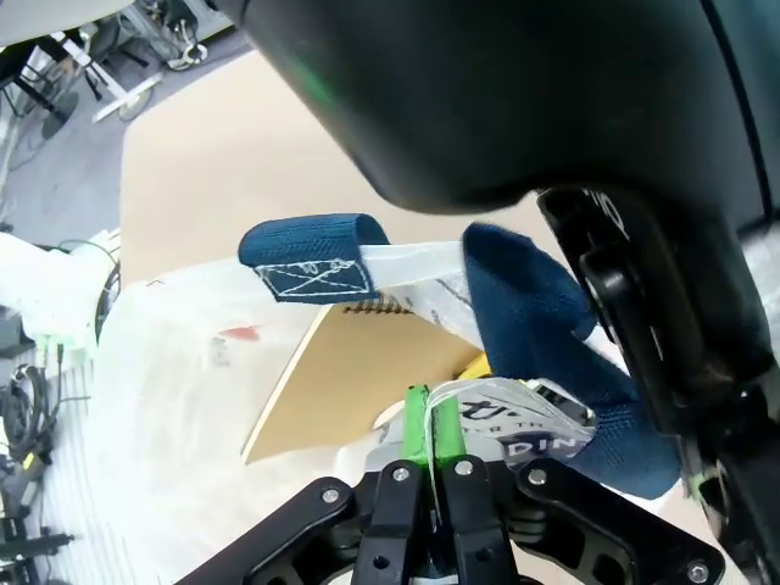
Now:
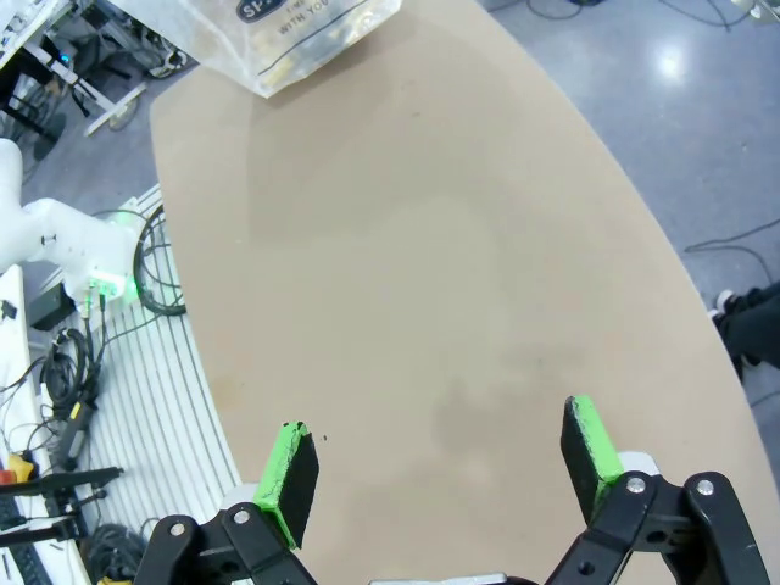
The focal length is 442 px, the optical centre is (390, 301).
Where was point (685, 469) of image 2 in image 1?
out of view
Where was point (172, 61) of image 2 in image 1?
[191, 55]
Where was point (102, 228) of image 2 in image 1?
[62, 272]
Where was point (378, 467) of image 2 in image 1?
out of view
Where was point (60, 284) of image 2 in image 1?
[20, 320]
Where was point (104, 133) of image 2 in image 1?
[112, 121]
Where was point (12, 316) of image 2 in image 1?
out of view
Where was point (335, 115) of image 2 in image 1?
[338, 194]
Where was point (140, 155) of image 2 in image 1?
hidden
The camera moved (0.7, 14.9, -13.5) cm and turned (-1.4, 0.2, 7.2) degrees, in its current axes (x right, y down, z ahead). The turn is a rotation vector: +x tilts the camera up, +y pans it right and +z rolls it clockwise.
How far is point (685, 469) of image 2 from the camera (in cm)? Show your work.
Same point in image 1: out of view, so can't triangulate
Estimated depth ≈ 38.4 cm
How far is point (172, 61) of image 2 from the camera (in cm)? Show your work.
Same point in image 1: (191, 55)
Lens distortion: too large to triangulate
Estimated depth ≈ 207.3 cm
